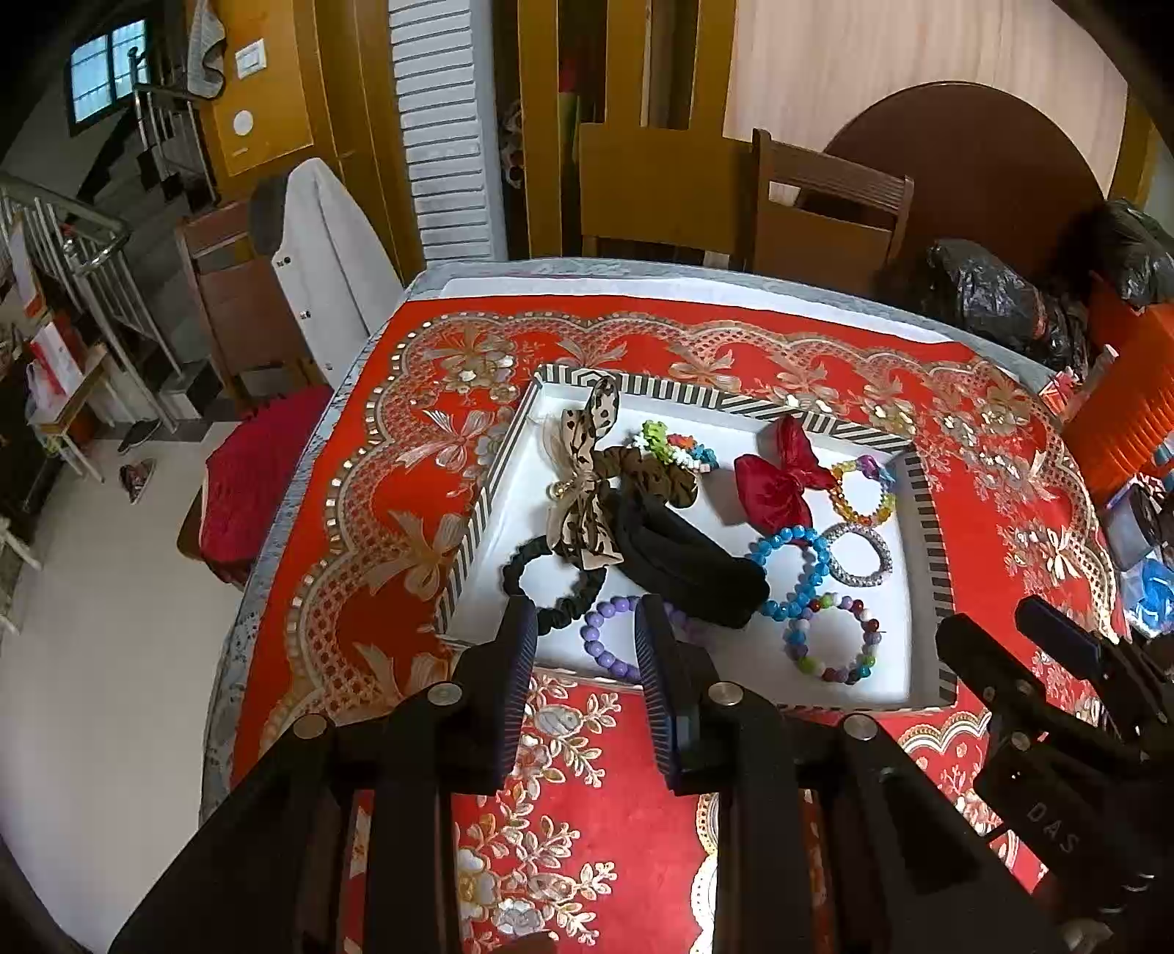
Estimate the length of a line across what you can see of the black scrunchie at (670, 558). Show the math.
Real span ≈ 10.2 cm
Edge pixels: (610, 516), (754, 612)
Span in pixels = √((754 - 610)² + (612 - 516)²) = 173 px
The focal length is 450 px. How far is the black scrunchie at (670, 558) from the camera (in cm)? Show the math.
Distance = focal length × real span / span in pixels = 450 × 10.2 / 173 = 26.5 cm
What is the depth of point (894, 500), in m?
0.320
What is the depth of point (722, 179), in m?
0.732
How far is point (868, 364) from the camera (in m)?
0.435
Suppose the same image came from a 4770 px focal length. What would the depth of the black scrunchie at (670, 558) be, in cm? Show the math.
Distance = focal length × real span / span in pixels = 4770 × 10.2 / 173 = 281.2 cm
